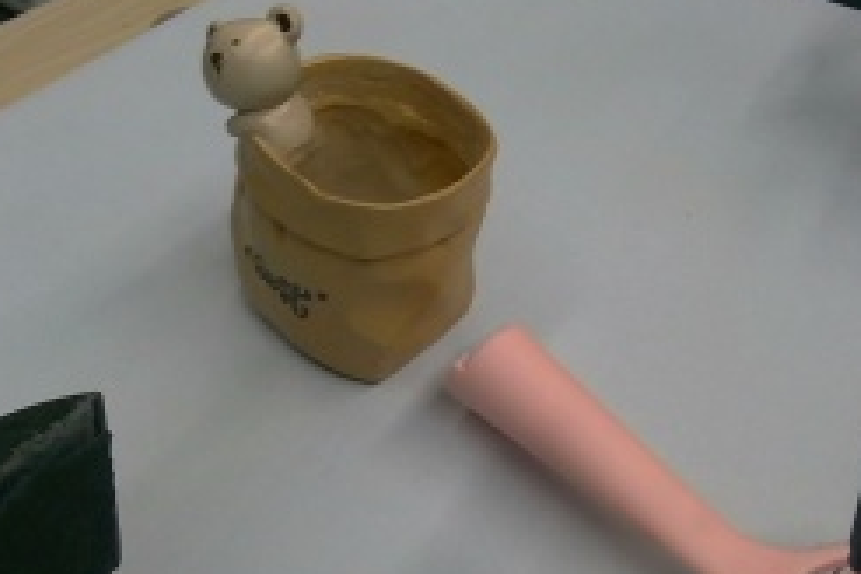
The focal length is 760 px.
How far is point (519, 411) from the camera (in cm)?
22.4
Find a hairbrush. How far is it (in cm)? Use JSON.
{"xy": [726, 544], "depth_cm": 20.7}
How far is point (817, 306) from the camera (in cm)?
30.6
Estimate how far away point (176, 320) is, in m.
0.271
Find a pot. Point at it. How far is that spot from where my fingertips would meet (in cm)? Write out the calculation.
Where the fingertips would meet: pixel (481, 421), depth ≈ 11.4 cm
Pot: pixel (365, 250), depth ≈ 21.0 cm
Ahead = object depth - fingertip depth = 21.0 - 11.4 = 9.6 cm
Right of the fingertips ≈ -2.4 cm
Down from the fingertips ≈ -4.1 cm
Distance = √(ahead² + right² + down²) = √(9.6² + (-2.4)² + (-4.1)²) = 10.7 cm
